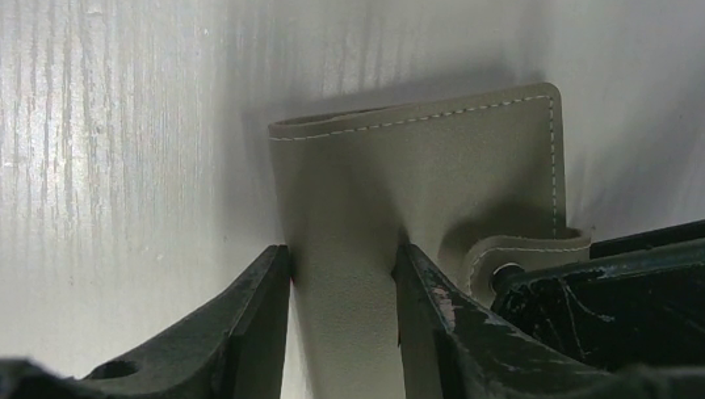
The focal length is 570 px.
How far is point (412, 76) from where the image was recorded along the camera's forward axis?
14.8cm

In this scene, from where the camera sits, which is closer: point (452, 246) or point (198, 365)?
point (198, 365)

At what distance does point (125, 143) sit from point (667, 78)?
152 mm

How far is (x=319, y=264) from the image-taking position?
5.73 inches

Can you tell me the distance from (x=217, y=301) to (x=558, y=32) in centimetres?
11.4

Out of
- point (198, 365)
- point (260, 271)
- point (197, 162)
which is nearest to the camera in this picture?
point (198, 365)

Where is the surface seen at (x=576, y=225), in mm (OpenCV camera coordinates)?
(68, 8, 173)

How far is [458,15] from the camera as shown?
14.5 centimetres

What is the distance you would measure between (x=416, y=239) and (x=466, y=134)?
0.030 m

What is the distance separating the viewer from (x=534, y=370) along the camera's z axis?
71 millimetres

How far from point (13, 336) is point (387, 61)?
12.0 cm

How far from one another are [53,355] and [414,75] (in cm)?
12.0

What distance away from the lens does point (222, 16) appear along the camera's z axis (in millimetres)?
133

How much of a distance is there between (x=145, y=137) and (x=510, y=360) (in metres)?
0.101

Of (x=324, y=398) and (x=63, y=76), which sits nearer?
(x=63, y=76)

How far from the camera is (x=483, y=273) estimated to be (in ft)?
0.475

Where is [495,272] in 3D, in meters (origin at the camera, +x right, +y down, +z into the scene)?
(0.036, 0.018, 0.143)

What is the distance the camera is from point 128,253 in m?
0.146

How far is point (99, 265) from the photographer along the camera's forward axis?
0.145 meters

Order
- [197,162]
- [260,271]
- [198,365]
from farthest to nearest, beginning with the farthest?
[197,162]
[260,271]
[198,365]

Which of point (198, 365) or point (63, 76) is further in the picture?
point (63, 76)

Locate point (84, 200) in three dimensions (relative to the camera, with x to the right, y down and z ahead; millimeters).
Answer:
(-66, 0, 139)

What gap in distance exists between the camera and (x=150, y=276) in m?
0.149
